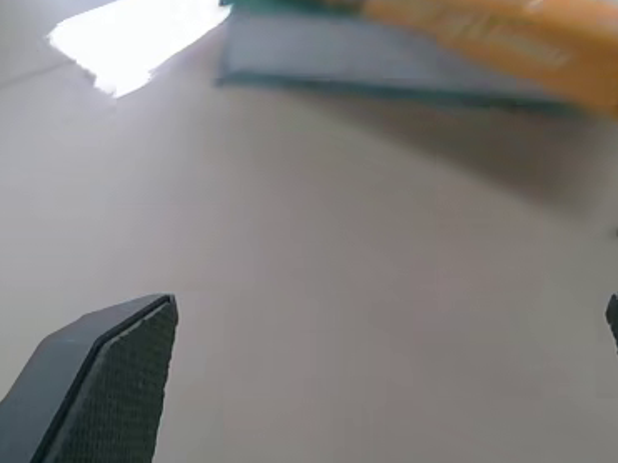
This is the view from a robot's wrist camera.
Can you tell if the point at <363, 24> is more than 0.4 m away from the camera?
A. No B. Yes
A
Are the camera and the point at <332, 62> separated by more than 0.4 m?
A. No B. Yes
A
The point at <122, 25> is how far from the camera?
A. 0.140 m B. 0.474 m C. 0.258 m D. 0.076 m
C
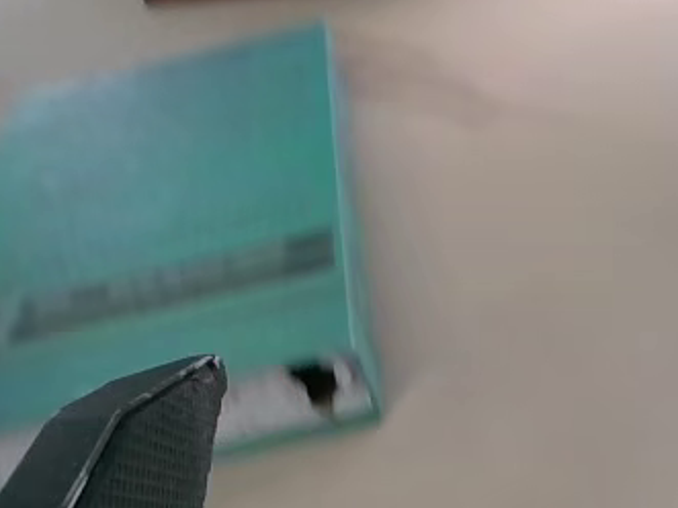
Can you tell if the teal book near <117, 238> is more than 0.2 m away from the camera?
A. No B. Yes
B
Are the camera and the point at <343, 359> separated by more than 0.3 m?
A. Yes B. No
B
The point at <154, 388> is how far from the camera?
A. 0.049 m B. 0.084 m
B
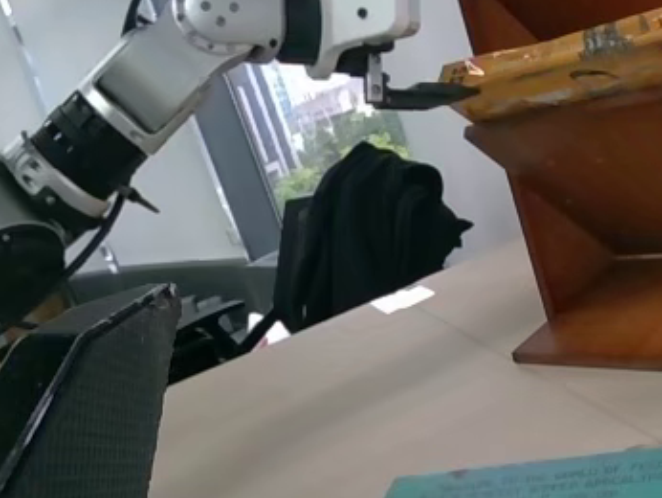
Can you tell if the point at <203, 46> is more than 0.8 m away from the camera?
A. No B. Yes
A
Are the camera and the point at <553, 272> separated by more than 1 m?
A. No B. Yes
A
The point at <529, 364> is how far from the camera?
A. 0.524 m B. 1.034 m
A
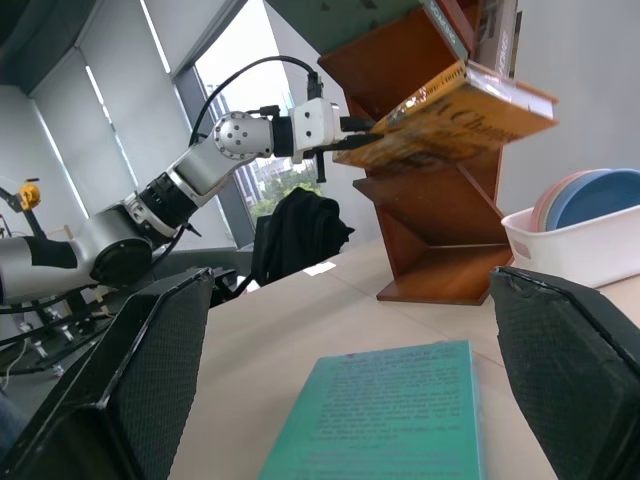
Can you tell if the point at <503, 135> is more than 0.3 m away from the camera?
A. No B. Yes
B
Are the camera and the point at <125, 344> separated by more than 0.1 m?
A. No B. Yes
A
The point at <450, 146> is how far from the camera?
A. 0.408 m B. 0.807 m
A
